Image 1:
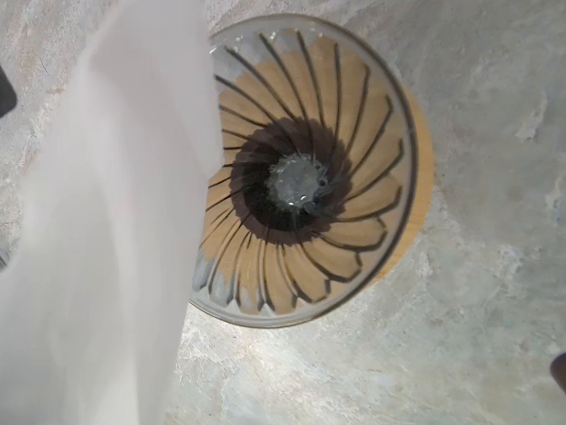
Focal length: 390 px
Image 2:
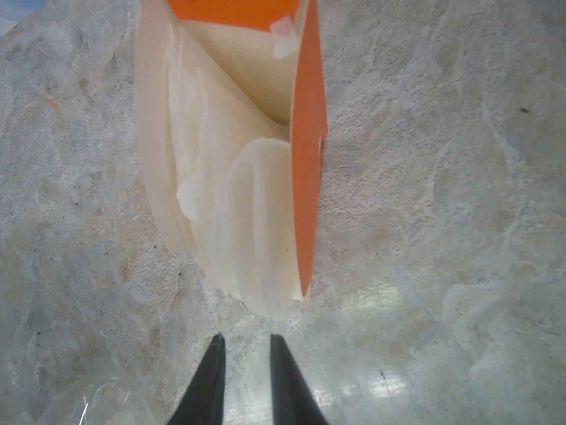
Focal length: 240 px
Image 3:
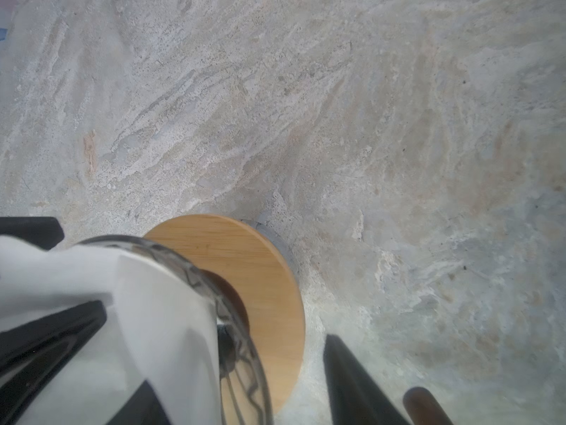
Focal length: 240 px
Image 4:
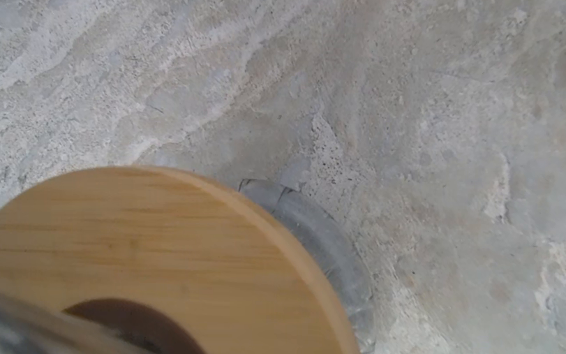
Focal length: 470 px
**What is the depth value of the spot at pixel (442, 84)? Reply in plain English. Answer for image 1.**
Estimated at 29.4 cm.

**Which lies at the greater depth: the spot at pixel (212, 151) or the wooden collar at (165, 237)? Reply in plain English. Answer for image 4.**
The spot at pixel (212, 151) is farther.

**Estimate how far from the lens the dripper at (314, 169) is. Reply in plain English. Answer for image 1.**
21.6 cm, roughly.

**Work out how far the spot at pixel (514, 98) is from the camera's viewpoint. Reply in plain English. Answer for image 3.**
Looks like 20.2 cm.

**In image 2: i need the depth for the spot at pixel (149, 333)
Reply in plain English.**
About 20.4 cm from the camera.

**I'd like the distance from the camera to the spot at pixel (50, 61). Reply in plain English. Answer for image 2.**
Depth: 21.8 cm.

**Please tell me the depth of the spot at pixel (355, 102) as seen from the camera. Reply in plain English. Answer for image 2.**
Depth: 18.9 cm.

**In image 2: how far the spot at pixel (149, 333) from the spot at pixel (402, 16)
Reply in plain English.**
roughly 31.5 cm

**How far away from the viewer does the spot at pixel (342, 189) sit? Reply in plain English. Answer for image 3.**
22.4 cm, roughly.

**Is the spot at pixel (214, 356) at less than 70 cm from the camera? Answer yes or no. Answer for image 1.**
Yes

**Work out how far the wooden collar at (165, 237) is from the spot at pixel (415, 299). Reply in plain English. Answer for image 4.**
It's about 12.5 cm.

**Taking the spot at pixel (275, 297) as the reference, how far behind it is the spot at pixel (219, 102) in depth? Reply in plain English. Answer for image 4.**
Roughly 11.9 cm farther from the camera.

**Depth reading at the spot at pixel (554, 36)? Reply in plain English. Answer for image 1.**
It's 28.0 cm away.

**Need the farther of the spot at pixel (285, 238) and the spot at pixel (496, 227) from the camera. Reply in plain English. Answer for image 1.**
That's the spot at pixel (496, 227).

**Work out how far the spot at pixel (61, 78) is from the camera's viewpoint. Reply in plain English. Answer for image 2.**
I'd estimate 21.7 cm.

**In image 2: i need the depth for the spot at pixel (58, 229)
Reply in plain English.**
The camera is 21.5 cm from the spot at pixel (58, 229).

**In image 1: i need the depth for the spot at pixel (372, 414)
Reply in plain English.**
Roughly 30.8 cm from the viewpoint.

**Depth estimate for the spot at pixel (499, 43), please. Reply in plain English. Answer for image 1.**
Roughly 28.6 cm.

